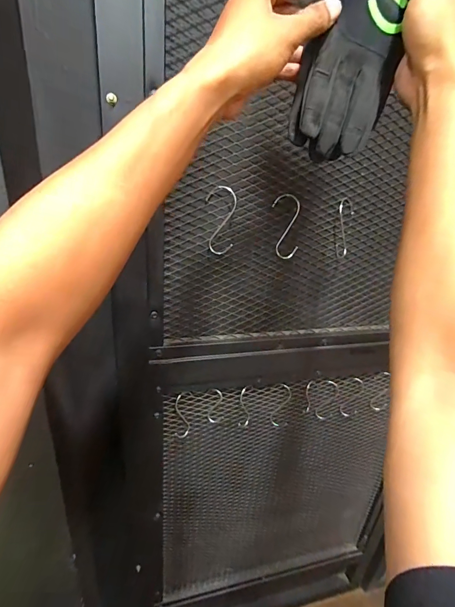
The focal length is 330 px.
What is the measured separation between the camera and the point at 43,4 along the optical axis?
0.42 m

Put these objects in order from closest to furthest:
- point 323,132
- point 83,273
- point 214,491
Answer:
point 83,273 < point 323,132 < point 214,491

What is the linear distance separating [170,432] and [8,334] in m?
0.62

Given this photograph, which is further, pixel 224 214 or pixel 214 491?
pixel 214 491

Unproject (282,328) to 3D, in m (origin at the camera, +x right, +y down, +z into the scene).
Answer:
(0.121, 0.055, 0.724)

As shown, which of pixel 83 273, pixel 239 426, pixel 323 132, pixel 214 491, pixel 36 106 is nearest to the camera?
pixel 83 273

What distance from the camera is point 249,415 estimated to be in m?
0.81

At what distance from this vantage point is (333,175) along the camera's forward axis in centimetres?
61.8

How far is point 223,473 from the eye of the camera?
89.7 cm

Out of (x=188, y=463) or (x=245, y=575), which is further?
(x=245, y=575)

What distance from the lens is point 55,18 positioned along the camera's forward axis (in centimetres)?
43.2

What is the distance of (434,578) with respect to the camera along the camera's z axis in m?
0.17

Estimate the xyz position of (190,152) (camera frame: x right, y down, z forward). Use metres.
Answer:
(-0.030, -0.121, 0.262)

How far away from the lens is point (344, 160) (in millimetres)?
611

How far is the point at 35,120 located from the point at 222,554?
4.086ft

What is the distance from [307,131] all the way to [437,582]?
34.4cm

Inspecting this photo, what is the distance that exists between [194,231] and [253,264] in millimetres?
137

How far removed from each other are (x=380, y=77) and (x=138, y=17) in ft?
1.04

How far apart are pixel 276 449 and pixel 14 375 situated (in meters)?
0.82

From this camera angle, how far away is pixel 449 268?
0.770 ft

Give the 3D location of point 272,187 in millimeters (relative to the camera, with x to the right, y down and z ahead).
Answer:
(80, -209, 588)

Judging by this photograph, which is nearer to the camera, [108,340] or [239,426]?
[108,340]

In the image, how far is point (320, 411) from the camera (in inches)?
34.80
